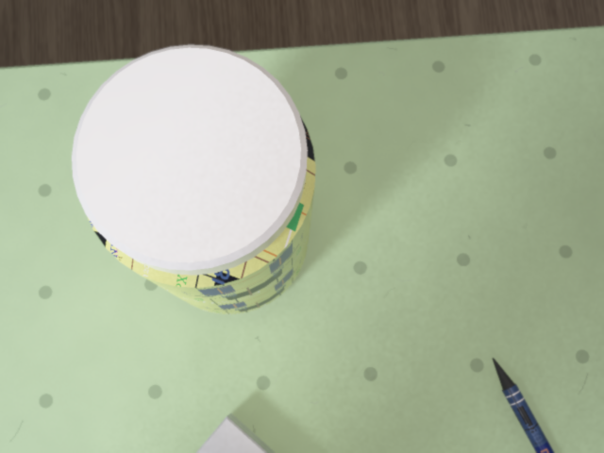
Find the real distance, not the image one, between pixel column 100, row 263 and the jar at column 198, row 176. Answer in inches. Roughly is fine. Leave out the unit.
6

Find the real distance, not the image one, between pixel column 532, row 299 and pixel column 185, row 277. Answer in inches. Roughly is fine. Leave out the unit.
8

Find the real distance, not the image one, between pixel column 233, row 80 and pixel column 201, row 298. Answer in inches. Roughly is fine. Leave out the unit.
3

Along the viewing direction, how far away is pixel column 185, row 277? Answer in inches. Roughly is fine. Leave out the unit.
8

